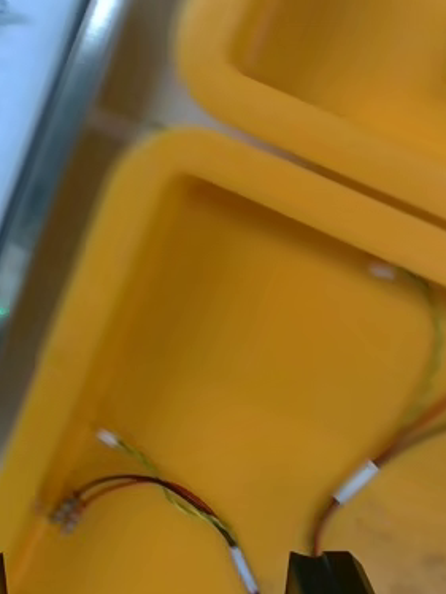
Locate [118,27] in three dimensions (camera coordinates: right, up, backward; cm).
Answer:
(-3.7, 9.6, -21.7)

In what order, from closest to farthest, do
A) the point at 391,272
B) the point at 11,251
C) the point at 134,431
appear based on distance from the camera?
the point at 11,251
the point at 391,272
the point at 134,431

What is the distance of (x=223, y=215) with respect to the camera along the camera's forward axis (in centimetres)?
26.0

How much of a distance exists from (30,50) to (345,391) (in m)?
0.193

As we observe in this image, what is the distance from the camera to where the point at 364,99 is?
0.807 ft

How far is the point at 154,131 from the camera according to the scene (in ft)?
0.835

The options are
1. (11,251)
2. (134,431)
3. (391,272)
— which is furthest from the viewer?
(134,431)

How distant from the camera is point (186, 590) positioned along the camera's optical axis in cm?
30.1

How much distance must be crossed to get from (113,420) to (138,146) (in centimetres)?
13.9

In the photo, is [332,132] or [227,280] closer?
[332,132]

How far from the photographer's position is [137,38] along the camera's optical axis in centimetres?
24.6

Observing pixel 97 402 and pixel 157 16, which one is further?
pixel 97 402

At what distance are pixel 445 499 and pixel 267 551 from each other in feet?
0.264

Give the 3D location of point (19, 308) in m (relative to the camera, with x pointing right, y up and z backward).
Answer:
(-0.091, -0.005, -0.274)

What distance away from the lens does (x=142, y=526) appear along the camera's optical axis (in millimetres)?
294

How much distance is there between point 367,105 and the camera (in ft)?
0.809

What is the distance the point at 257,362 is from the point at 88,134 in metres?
0.121

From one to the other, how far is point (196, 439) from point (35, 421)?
88mm

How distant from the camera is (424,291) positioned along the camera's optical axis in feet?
0.864

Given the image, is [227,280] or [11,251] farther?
[227,280]

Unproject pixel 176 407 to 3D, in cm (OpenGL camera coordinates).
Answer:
(-2.1, -4.9, -28.0)

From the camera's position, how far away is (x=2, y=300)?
246mm

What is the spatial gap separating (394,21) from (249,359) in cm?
14.5
